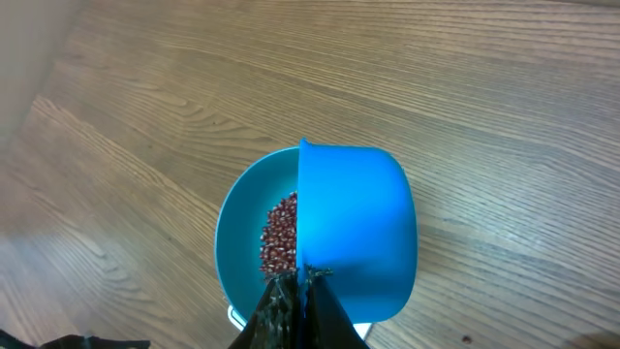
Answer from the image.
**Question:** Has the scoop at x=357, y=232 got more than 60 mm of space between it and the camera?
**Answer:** Yes.

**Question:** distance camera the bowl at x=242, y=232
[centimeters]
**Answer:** 32.9 cm.

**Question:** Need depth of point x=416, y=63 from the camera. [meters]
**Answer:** 0.372 m.

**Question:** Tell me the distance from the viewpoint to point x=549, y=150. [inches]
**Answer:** 11.7 in.

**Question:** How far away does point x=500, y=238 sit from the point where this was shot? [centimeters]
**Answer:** 29.7 cm.

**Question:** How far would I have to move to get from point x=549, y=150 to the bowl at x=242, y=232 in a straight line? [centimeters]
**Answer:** 31.3 cm.

